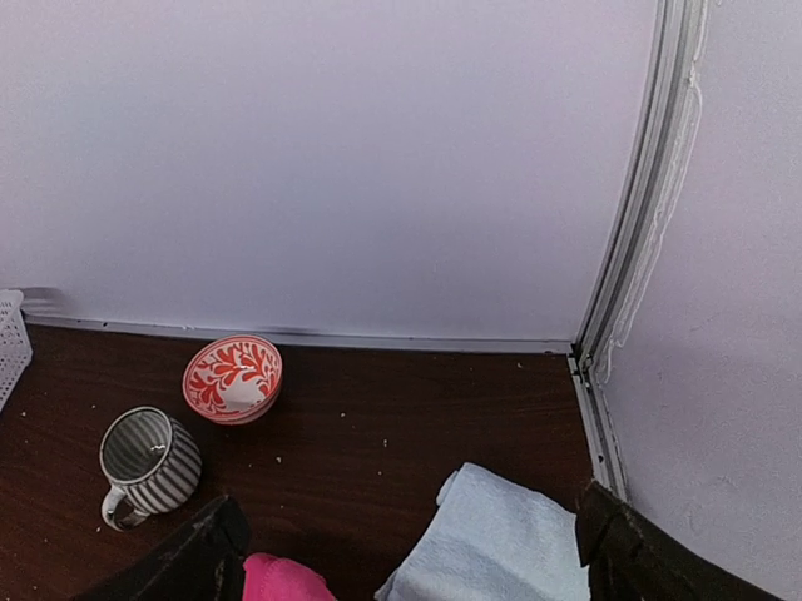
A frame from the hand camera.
After a quarter turn to the right, which edge would the pink cloth at pixel (273, 579) be closer to, the top or bottom?
A) bottom
B) top
=> B
Would the part of the pink cloth at pixel (273, 579) be in the half of this photo touching the neighbouring image if the neighbour went on the left?
A) yes
B) no
=> A
